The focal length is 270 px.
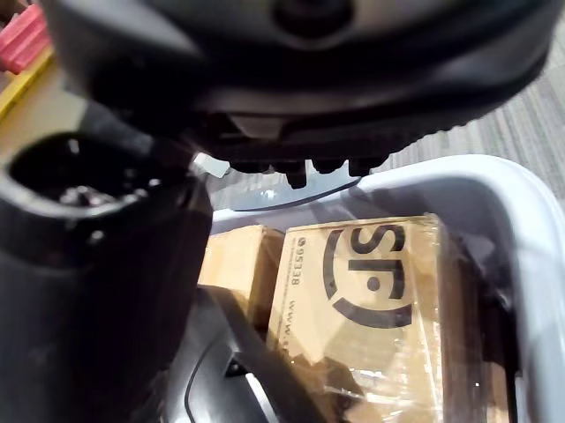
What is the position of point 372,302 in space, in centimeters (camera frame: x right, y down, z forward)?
(5.1, 5.3, 16.3)

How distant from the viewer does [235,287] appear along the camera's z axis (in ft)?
0.777

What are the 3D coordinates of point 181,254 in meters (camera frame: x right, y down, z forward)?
(-0.025, 0.009, 0.061)

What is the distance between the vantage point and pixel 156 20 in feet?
0.135

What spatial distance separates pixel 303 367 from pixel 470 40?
185 millimetres

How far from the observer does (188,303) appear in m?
0.069

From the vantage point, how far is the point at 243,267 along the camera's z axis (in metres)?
0.242

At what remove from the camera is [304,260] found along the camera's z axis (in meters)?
0.212

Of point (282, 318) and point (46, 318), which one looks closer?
point (46, 318)

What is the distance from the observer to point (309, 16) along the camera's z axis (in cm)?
4.0

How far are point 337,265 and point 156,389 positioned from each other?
0.457 ft

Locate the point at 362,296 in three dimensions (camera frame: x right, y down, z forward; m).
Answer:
(0.046, 0.051, 0.168)

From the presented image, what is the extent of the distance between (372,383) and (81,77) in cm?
17.5

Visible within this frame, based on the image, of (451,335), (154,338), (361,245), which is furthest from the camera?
(361,245)

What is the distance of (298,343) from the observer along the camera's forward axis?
0.602ft

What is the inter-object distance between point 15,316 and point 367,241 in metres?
0.169

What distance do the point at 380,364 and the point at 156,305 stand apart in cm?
13.5

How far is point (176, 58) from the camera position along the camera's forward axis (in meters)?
0.044

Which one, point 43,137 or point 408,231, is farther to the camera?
point 408,231

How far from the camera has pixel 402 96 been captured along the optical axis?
0.051 meters

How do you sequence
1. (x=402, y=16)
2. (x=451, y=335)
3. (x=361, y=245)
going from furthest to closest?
(x=361, y=245) → (x=451, y=335) → (x=402, y=16)

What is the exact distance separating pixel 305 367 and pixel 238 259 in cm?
11.3

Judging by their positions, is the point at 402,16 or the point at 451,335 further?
the point at 451,335
